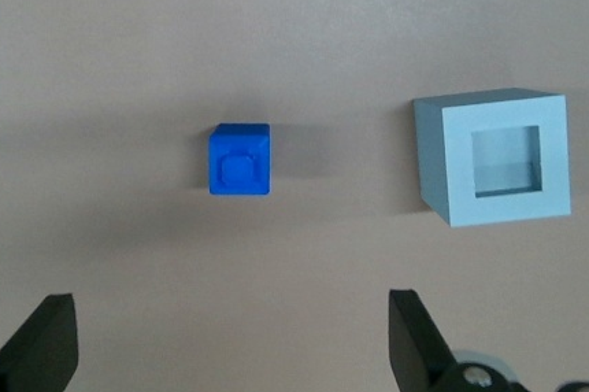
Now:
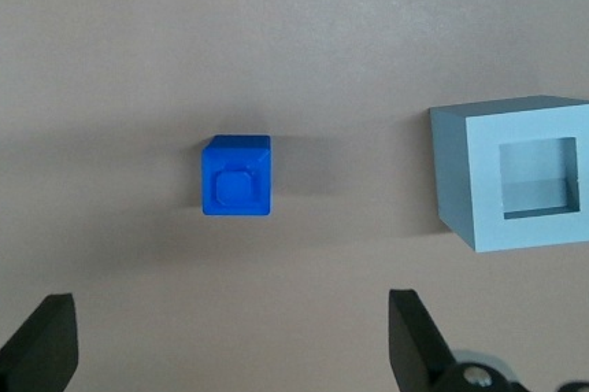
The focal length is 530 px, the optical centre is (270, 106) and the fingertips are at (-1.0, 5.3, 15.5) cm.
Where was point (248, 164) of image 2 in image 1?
[250, 149]
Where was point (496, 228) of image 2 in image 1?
[468, 206]
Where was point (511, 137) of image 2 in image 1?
[482, 126]
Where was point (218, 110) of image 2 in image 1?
[222, 100]
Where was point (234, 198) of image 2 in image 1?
[238, 179]
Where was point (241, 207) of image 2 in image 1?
[244, 187]
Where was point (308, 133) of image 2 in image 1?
[304, 122]
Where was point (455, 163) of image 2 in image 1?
[434, 149]
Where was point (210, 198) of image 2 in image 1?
[216, 179]
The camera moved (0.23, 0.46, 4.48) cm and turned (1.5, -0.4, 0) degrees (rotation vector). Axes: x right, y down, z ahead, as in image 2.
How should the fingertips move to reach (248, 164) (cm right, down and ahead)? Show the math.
Same point in image 1: (250, 149)
Lens distortion: small
With the camera's turn undone = (250, 149) rotated by (-1.5, 0.4, 0) degrees = (254, 163)
Disparity in x = 254 - 248 = 6 px, too small to triangulate
Estimated depth ≈ 34.7 cm
Right of the camera = (x - centre x) × depth / focal length = (248 - 270) × 34.7 / 530 = -1.4 cm
Down from the camera = (y - centre y) × depth / focal length = (164 - 106) × 34.7 / 530 = 3.8 cm
Offset = (right, down, depth) - fingertips = (-1.4, 3.8, 34.7) - (-1.0, 5.3, 15.5) = (-0.4, -1.5, 19.2) cm
Would closing now pinch that exact spot? no
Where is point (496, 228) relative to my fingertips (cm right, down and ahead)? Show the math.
Same point in image 1: (468, 206)
Lens distortion: small
With the camera's turn undone = (468, 206) rotated by (-1.5, 0.4, 0) degrees = (473, 221)
Disparity in x = 473 - 496 = -23 px
Pixels from centre = 473 - 270 = 203 px
Depth = (focal length × move right - pixels from centre × move ahead) / disparity = (530 × 0.23 - 203 × 4.48) / (-23) = (121.9 - 909.44) / (-23) = -787.54 / (-23) = 34.2 cm
Right of the camera = (x - centre x) × depth / focal length = (496 - 270) × 34.2 / 530 = 14.6 cm
Down from the camera = (y - centre y) × depth / focal length = (228 - 106) × 34.2 / 530 = 7.9 cm
Offset = (right, down, depth) - fingertips = (14.6, 7.9, 34.2) - (-1.0, 5.3, 15.5) = (15.6, 2.6, 18.7) cm
Would closing now pinch that exact spot? no
